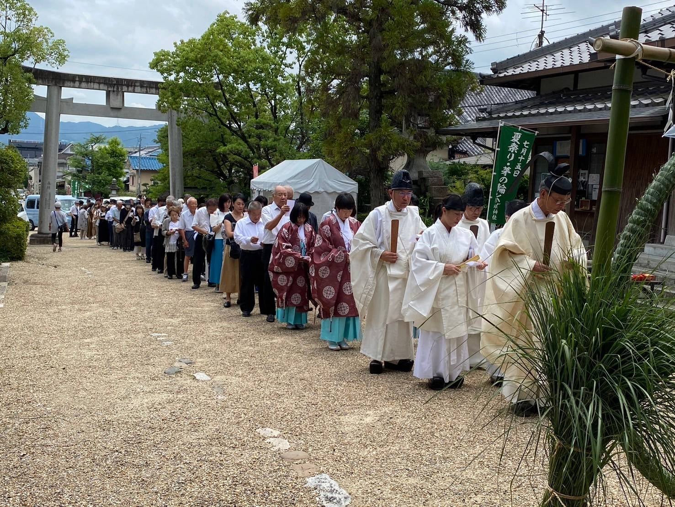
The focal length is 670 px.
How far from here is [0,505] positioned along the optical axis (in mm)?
3533

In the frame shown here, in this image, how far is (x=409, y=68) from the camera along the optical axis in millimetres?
14547

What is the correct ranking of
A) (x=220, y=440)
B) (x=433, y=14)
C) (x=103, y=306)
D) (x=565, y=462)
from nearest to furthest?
1. (x=565, y=462)
2. (x=220, y=440)
3. (x=103, y=306)
4. (x=433, y=14)

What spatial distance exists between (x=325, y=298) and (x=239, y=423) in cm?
272

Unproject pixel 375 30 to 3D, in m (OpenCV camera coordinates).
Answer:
(0.81, -4.77, 14.41)

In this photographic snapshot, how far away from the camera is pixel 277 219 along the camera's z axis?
9430 millimetres

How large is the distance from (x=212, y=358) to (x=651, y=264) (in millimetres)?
6833

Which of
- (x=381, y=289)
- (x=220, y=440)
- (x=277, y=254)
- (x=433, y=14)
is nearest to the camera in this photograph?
(x=220, y=440)

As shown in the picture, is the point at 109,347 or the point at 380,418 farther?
the point at 109,347

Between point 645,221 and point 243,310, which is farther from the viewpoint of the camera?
point 243,310

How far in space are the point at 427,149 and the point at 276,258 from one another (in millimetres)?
8454

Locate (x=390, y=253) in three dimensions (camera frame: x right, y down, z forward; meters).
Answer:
(0.51, 0.00, 6.47)

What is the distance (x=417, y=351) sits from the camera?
5.97m

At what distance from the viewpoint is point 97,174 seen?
53.8 metres

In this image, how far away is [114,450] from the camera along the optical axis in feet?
14.3

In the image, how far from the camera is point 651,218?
301 centimetres

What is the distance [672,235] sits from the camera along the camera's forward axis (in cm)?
1051

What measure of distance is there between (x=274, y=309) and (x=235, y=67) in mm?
13090

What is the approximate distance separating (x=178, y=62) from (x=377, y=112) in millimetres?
8781

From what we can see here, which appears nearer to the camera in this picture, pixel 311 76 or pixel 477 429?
pixel 477 429

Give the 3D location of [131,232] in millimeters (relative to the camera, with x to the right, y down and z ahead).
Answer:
(-6930, -715, 22609)

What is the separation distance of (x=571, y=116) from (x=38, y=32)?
1630 centimetres

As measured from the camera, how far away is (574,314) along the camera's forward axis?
2.66m
